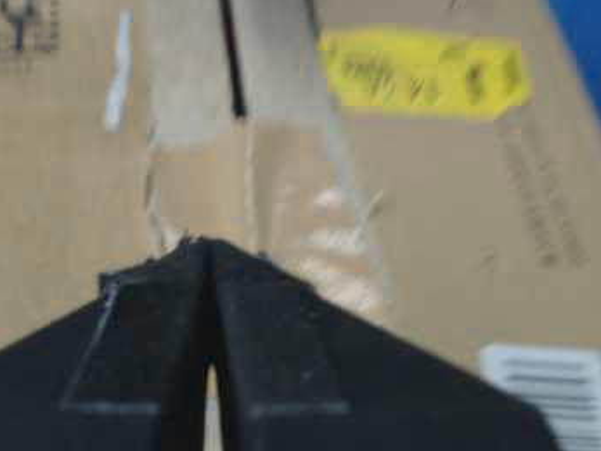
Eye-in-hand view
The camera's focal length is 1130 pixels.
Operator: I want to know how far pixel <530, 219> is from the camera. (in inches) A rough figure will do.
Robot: Pixel <530, 219> sits about 12 in away.
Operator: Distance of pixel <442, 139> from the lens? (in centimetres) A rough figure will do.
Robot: Depth: 31 cm.
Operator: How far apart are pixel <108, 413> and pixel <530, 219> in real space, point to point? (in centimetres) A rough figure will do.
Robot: Best guess: 22 cm.
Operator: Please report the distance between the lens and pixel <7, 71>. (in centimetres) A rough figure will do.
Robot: Pixel <7, 71> sits about 31 cm away.
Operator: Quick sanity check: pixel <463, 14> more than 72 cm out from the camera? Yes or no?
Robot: no
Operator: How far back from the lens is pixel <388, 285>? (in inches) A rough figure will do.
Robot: Around 11 in.
